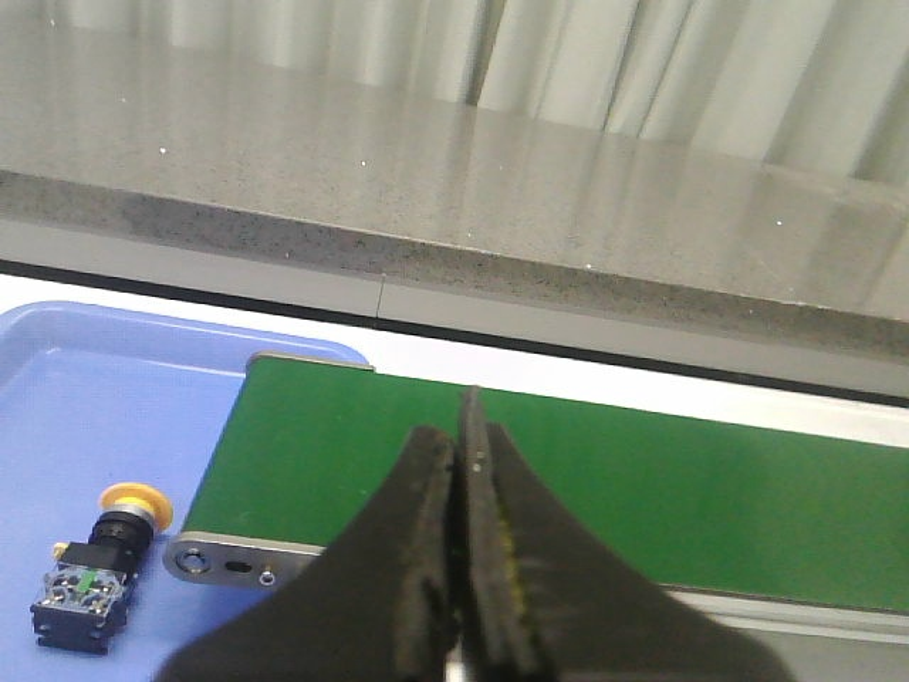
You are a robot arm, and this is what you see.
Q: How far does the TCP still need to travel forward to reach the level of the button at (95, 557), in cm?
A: 17.8 cm
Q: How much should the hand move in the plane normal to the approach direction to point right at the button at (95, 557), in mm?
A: Left 167 mm, then down 154 mm
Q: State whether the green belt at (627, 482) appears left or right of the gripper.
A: Right
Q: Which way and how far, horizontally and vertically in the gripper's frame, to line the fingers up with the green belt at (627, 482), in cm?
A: Right 10.1 cm, then down 15.8 cm
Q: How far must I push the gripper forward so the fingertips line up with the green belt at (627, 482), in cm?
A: 24.2 cm
